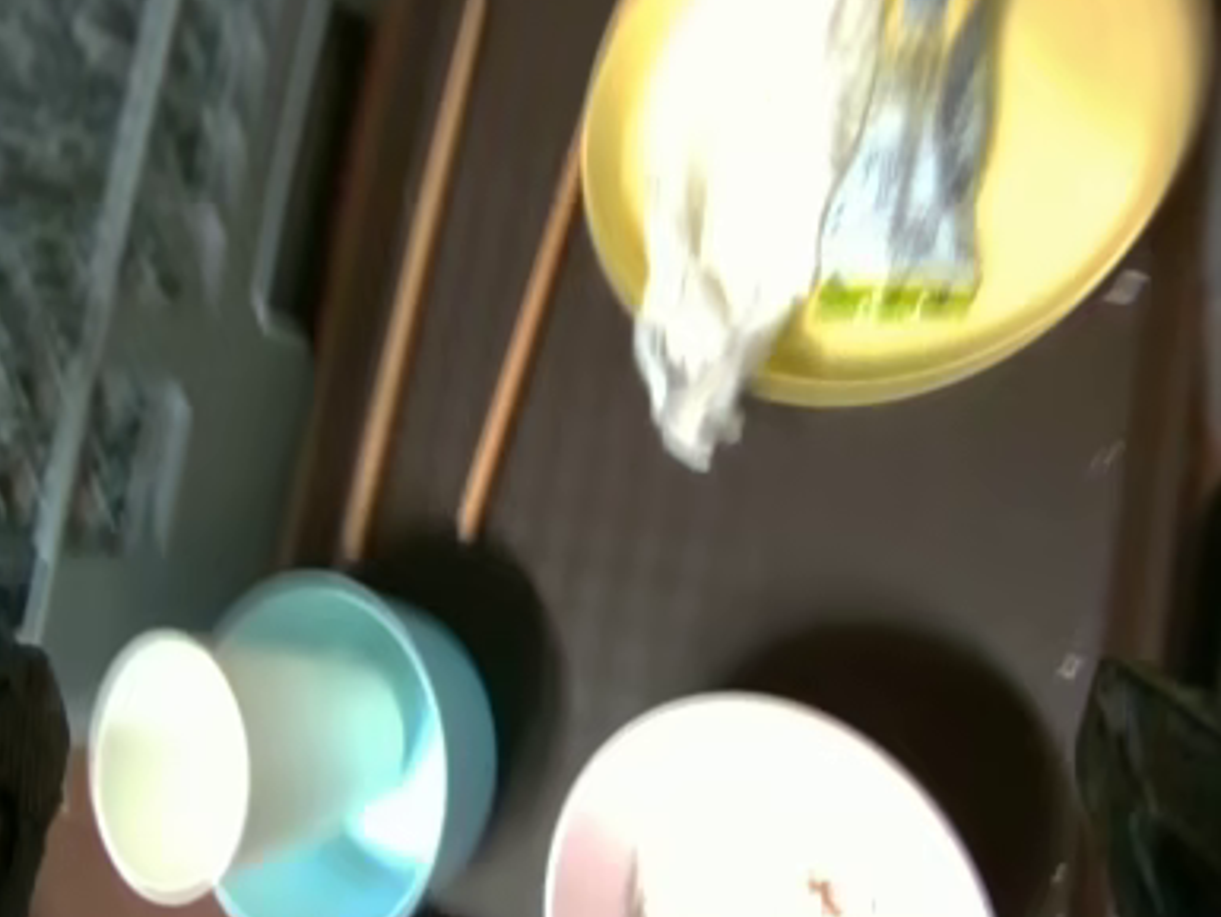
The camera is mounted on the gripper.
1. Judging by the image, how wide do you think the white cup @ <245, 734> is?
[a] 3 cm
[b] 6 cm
[b]
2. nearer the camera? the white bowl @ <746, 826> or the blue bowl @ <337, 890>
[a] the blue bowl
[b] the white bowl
[b]
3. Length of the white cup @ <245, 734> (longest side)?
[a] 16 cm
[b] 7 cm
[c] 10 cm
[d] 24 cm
[c]
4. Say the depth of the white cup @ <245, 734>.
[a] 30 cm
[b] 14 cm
[a]
